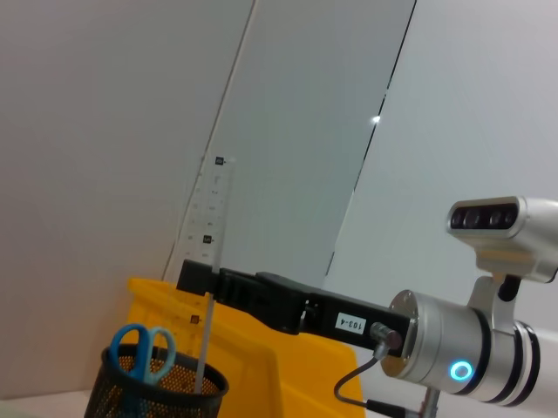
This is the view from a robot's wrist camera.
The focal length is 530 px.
(1) Guess how far the spot at (310, 215) is from the lens.
Solution: 81.0 cm
(2) Please compute the straight-line distance between the blue-handled scissors @ (144, 347) and the spot at (96, 292).
Solution: 18.2 cm
(3) depth of the blue-handled scissors @ (144, 347)
Solution: 34.3 cm
(4) How far back from the lens is the spot at (452, 144)?
Solution: 84.8 cm
